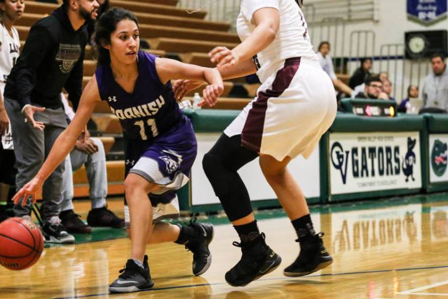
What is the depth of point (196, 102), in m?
8.188
